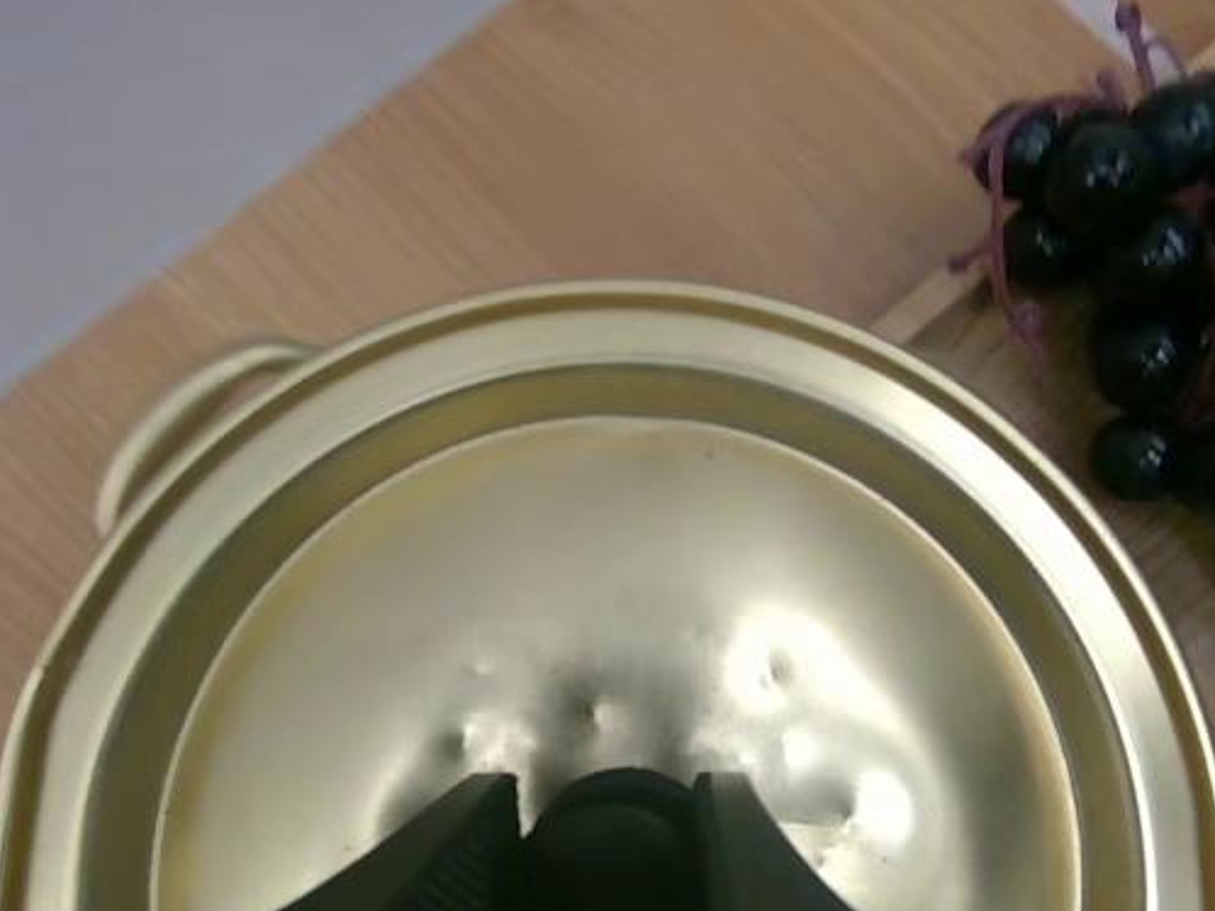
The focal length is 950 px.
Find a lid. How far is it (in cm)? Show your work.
Pixel: (553, 534)
Edges: (59, 628), (1209, 747)
Size in pixels = sqrt((1209 - 59)^2 + (747 - 628)^2) = 1156 px
Real size: about 16.8 cm
Distance from the camera = focal length * real size / size in pixels = 950 * 16.8 / 1156 = 13.8 cm
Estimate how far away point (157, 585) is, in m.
0.135
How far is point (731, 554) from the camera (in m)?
0.148
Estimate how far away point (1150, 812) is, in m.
0.144
